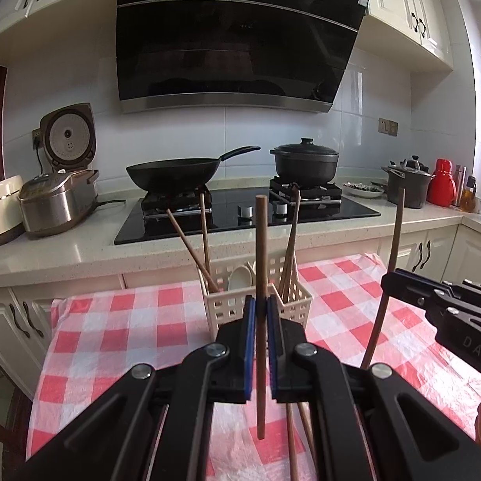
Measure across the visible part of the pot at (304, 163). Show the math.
Physical size ~ 15.7 cm
Opposite edges: (300, 142), (315, 186)
Apparent size = sqrt((315 - 300)**2 + (186 - 142)**2) = 46 px
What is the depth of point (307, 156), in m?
0.724
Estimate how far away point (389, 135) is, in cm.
123.0
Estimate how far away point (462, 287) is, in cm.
12.9
